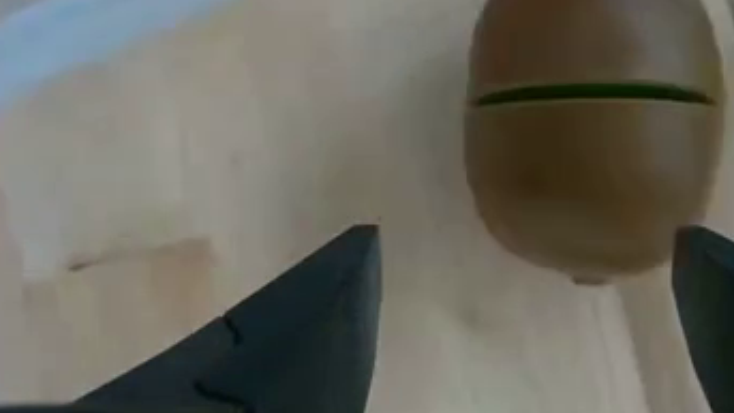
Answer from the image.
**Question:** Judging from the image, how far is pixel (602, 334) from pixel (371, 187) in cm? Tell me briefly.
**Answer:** The distance from pixel (602, 334) to pixel (371, 187) is 6.7 cm.

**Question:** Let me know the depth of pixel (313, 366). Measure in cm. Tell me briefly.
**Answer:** Pixel (313, 366) is at a depth of 7.5 cm.

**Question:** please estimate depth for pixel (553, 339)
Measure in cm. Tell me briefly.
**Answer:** The depth of pixel (553, 339) is 16.8 cm.

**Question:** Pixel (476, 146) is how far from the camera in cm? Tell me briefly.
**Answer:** Pixel (476, 146) sits 12.8 cm from the camera.

